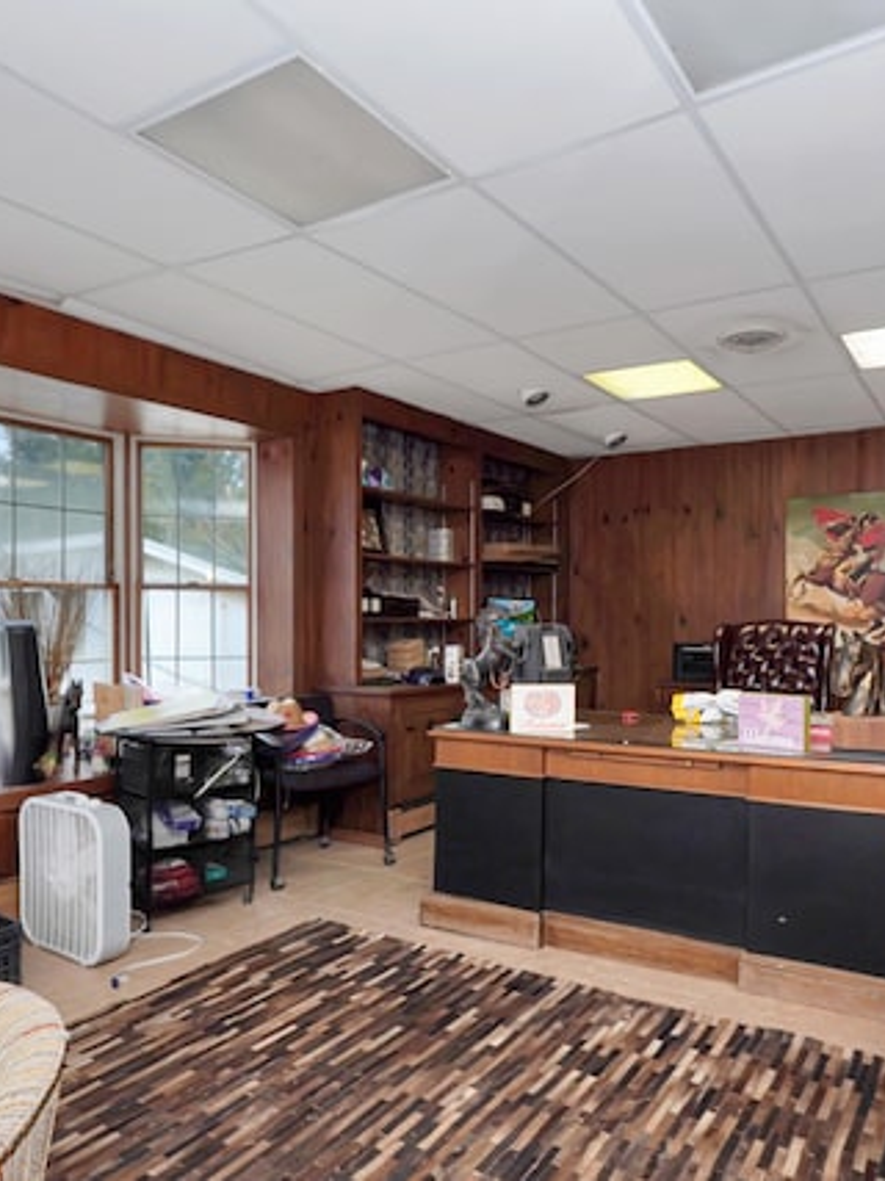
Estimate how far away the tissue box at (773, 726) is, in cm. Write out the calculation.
Opposite edges: (736, 722), (810, 722)
Physical size ≈ 25.6 cm
Size in the image = 810 - 736 = 74 px
Focal length ≈ 860 px
Distance = focal length · physical size / size in the image = 860 · 25.6 / 74 = 297.5 cm
